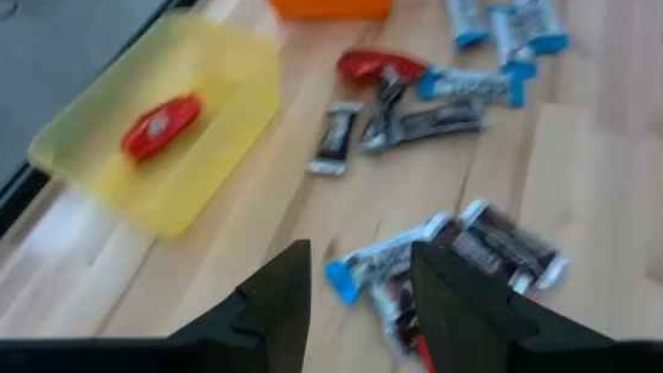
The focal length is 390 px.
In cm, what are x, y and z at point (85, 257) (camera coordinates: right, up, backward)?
(-20.4, -5.9, -31.9)

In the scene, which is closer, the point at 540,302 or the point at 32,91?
the point at 540,302

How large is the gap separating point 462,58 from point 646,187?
19.2cm

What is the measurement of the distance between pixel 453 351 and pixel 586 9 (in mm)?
465

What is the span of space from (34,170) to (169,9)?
0.754 feet

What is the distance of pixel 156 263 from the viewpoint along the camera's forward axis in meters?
0.31

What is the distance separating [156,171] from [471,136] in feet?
0.93

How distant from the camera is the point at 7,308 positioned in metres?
0.30

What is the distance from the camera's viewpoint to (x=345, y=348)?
266mm

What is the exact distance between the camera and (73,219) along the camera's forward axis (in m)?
0.34

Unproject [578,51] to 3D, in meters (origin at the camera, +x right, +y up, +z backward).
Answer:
(0.240, 0.131, -0.381)

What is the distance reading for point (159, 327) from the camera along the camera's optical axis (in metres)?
0.28

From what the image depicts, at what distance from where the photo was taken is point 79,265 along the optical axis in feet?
1.03

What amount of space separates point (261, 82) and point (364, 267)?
17.1cm

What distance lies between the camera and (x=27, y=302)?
30.3 cm

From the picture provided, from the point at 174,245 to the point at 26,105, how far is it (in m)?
1.82

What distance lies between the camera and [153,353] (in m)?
0.04

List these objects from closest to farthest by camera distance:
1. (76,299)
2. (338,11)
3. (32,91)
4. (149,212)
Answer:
(149,212) → (76,299) → (338,11) → (32,91)

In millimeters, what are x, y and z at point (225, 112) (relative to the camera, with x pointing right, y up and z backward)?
(-80, 56, -297)

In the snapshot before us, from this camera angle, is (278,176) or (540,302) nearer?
(540,302)

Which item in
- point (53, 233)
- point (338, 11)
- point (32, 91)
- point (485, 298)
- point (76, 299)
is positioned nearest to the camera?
point (485, 298)

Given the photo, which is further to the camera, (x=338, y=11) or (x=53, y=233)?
(x=338, y=11)

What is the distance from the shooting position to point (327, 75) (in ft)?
1.30
